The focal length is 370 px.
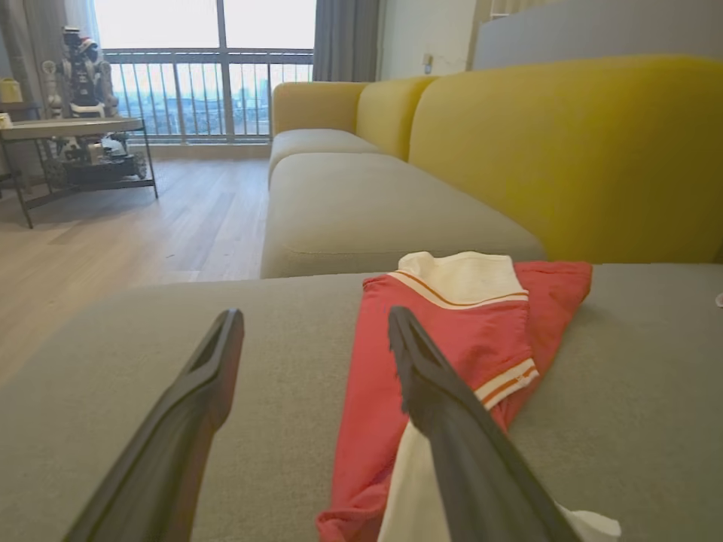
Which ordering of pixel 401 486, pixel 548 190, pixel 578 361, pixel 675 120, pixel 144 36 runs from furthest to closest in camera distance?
pixel 144 36
pixel 548 190
pixel 675 120
pixel 578 361
pixel 401 486

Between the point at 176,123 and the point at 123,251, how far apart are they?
230.9cm

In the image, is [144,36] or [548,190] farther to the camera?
[144,36]

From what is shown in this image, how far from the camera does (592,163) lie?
2.292 feet

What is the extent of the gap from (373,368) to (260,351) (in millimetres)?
107

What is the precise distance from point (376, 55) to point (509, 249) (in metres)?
2.885

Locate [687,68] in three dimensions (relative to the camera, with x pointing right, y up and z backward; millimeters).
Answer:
(518, 322, -614)

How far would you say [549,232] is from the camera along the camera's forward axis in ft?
2.626

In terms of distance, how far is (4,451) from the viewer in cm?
22.5

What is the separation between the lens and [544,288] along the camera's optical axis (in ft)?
1.311

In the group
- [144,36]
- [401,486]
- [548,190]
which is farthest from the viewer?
[144,36]

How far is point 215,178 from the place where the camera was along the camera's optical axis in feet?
8.107

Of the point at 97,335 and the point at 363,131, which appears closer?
the point at 97,335

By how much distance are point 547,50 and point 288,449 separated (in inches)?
56.08

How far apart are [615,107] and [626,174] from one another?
0.116 meters

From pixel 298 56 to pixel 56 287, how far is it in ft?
9.293

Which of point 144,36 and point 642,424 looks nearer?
point 642,424

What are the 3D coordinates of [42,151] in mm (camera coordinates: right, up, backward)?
(-1929, 726, -1930)

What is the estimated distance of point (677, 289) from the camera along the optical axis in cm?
49.3

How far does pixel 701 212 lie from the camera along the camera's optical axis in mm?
698

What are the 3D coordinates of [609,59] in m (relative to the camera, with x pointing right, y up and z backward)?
(0.475, 0.406, -0.739)

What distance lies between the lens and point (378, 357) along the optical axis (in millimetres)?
308

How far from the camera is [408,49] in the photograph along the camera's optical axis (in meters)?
2.311
